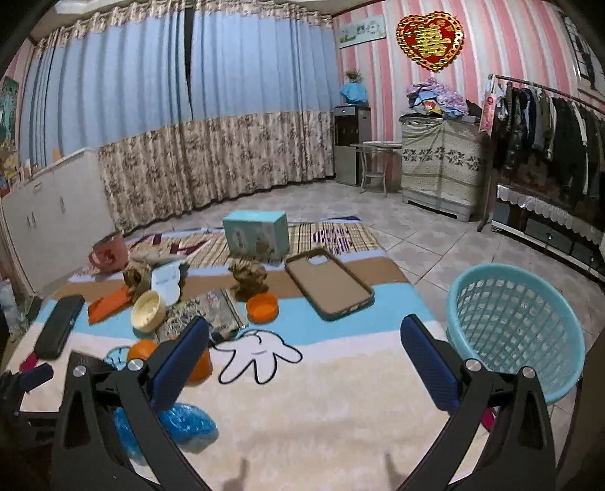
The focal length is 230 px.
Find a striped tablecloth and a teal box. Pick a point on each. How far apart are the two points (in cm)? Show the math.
Striped tablecloth: pixel (321, 427), depth ≈ 14.7 cm
Teal box: pixel (257, 234), depth ≈ 38.3 cm
Difference in the image plane ≈ 19.1 cm
Depth difference = 38.3 - 14.7 = 23.6 cm
Straight-line distance = √(difference in the image plane² + depth difference²) = √(19.1² + 23.6²) = 30.4 cm
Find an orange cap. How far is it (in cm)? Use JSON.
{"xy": [263, 308], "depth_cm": 28.3}
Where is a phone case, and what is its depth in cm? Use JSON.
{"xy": [327, 283], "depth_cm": 31.8}
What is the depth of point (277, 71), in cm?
214.8
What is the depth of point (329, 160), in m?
3.003
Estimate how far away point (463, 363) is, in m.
0.061
